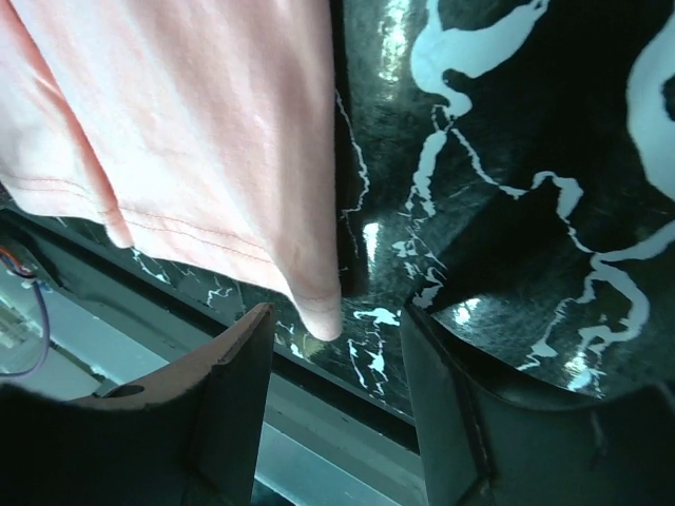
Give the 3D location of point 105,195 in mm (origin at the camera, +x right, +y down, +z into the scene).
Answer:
(-106, -28, 185)

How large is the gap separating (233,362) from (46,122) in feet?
0.502

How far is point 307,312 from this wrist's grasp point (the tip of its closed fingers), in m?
0.011

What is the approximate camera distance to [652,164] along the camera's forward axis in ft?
0.255

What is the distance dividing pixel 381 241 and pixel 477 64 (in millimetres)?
62

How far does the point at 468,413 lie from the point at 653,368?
0.239 ft

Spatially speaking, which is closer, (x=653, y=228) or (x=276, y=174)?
(x=653, y=228)

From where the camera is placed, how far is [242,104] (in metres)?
0.100

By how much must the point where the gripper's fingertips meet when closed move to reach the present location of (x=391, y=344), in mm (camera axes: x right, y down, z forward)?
(23, 17, 23)

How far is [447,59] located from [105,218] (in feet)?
0.566

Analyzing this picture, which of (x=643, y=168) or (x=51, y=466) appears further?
(x=643, y=168)

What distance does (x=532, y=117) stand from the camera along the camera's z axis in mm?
83

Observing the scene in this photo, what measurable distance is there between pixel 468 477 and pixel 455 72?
0.078 m

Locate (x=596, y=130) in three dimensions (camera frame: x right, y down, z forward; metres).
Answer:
(0.049, -0.024, 0.078)

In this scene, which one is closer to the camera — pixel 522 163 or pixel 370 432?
pixel 522 163

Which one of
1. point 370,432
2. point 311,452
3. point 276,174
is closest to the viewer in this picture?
point 276,174

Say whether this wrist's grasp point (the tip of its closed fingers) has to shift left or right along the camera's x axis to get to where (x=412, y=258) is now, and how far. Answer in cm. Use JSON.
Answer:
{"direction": "right", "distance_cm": 2.4}

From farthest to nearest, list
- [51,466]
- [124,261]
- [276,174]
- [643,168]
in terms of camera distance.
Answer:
1. [124,261]
2. [276,174]
3. [643,168]
4. [51,466]

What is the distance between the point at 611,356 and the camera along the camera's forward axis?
116mm

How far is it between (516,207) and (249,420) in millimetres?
87

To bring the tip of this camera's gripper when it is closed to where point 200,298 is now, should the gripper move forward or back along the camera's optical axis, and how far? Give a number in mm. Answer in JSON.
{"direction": "forward", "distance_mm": 98}

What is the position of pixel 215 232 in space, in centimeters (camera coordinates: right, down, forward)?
(-5.1, -1.0, 16.6)

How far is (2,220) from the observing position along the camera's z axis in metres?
0.351

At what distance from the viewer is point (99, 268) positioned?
0.316m

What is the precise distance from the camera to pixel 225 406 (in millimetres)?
87

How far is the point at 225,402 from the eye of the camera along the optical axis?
0.087 metres

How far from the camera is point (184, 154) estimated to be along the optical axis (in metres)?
0.139
